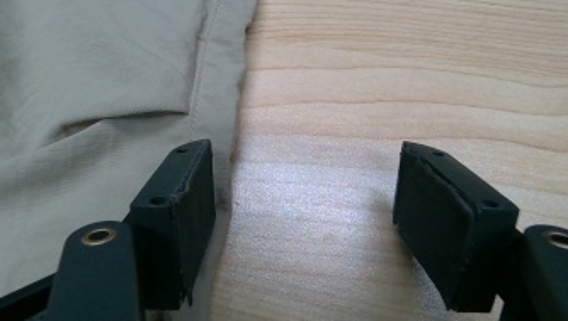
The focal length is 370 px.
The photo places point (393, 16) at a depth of 0.152 metres.
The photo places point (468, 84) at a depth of 0.136 metres.
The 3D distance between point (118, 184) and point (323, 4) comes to 0.110 metres.
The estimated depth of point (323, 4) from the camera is 0.155 metres.
